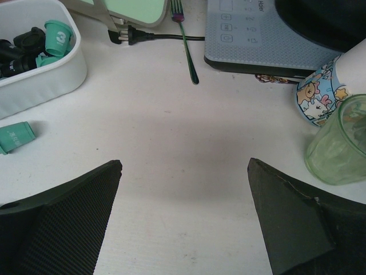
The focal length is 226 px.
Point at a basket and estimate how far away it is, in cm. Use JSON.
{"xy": [39, 85], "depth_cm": 28.8}
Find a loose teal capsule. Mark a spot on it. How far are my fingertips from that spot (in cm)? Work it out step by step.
Where the fingertips would meet: pixel (176, 166), depth ≈ 14.9 cm
Loose teal capsule: pixel (14, 136), depth ≈ 26.9 cm
Ahead = object depth - fingertip depth = 26.9 - 14.9 = 12.0 cm
Right of the fingertips ≈ -20.1 cm
Down from the fingertips ≈ -2.1 cm
Straight-line distance = √(ahead² + right² + down²) = √(12.0² + (-20.1)² + (-2.1)²) = 23.5 cm
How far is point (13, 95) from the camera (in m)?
0.278
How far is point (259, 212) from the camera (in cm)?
12.8
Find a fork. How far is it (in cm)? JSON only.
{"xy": [191, 66], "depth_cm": 36.5}
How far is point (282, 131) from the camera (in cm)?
31.3
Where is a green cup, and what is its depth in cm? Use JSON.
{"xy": [340, 143], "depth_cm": 21.4}
